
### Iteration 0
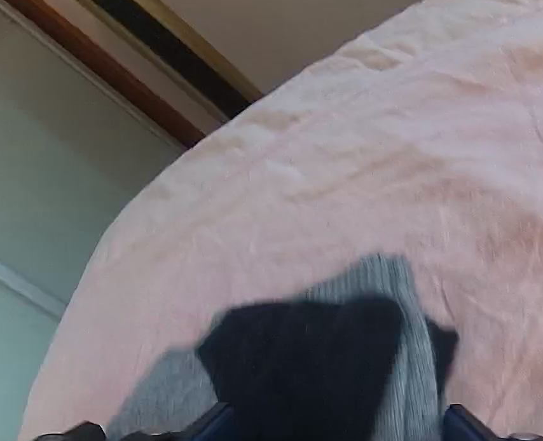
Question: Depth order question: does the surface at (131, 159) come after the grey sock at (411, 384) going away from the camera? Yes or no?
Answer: yes


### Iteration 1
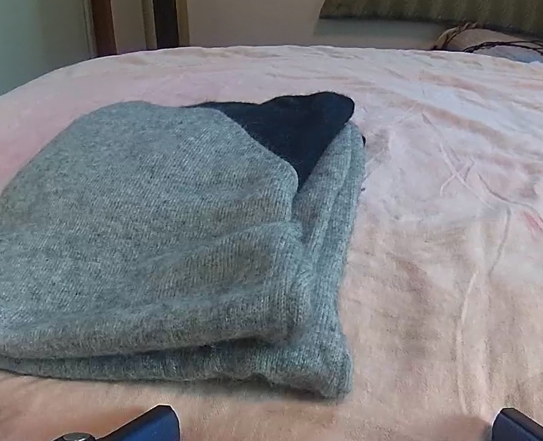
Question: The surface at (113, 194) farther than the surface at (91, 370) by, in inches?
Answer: 2.5 inches behind.

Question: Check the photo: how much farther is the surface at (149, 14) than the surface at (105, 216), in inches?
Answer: Around 42.4 inches deeper.

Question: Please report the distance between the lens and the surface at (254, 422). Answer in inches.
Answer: About 5.6 inches from the camera.

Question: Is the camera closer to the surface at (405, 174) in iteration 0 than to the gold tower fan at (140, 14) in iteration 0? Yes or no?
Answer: yes

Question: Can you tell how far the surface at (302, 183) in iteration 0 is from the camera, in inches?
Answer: Its depth is about 13.5 inches.

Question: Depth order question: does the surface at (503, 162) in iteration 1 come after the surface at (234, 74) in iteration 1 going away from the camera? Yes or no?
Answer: no

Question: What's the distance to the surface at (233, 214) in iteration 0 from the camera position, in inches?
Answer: Around 15.9 inches.

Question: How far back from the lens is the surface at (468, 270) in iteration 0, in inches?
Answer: About 7.3 inches from the camera.

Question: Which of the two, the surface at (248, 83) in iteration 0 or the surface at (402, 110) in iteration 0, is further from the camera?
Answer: The surface at (248, 83) in iteration 0 is the farther one.

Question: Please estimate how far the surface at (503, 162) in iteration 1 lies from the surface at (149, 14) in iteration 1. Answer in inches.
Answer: The distance is about 49.6 inches.

